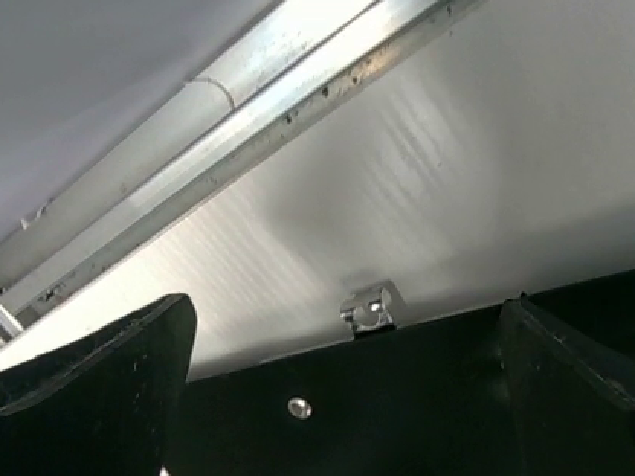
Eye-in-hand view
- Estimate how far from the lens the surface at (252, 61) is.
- 200 mm.
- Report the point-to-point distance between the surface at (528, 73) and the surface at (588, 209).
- 36 mm.
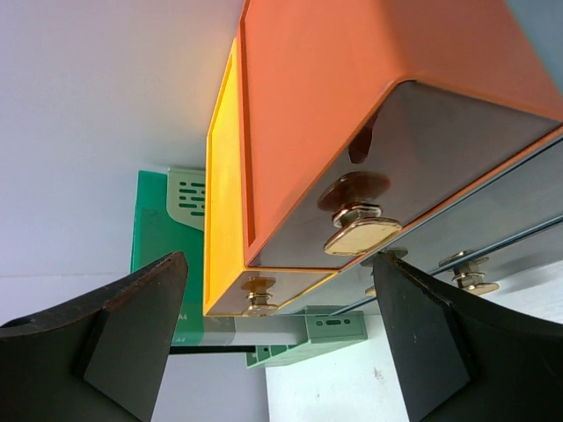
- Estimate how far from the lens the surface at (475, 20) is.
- 119 mm.
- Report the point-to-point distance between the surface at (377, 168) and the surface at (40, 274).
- 926 mm.
